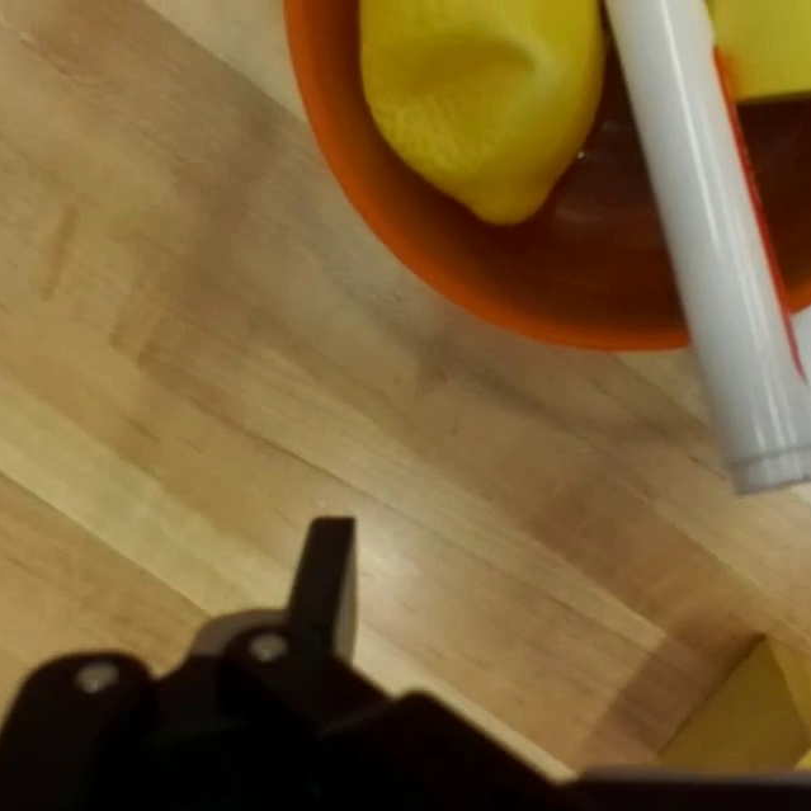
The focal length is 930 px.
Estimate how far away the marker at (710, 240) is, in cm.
15.3
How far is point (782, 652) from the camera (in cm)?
24.9
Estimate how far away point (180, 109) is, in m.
0.227
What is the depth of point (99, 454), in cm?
26.1
